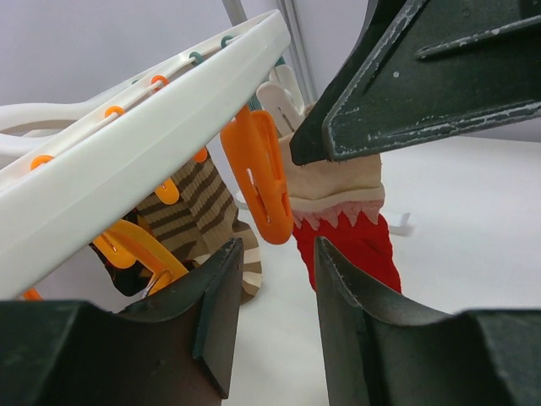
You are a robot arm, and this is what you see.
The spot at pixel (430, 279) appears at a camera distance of 47.5 cm.
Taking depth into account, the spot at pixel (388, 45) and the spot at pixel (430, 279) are 45.8 cm apart.
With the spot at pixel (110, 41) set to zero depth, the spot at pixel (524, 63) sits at -39.7 cm.
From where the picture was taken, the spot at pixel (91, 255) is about 52.9 cm away.
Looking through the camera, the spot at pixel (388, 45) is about 8.9 cm away.
